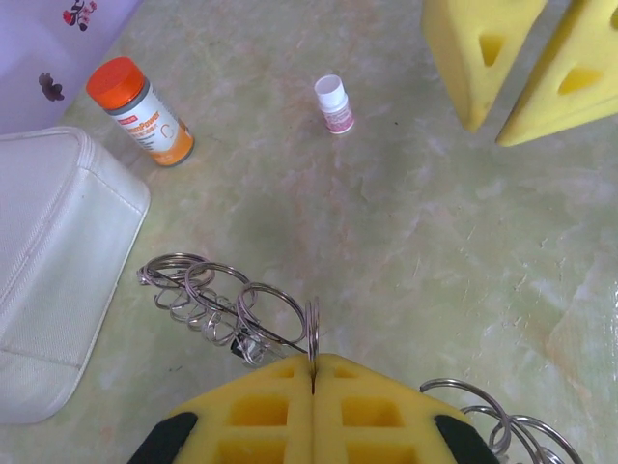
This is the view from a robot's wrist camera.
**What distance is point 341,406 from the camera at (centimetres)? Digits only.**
6.9

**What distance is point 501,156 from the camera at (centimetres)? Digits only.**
31.2

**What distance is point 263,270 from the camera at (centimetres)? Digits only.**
32.7

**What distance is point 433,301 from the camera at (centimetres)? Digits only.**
27.1

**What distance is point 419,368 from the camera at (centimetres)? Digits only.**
25.2

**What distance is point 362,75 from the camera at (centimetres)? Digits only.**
41.0

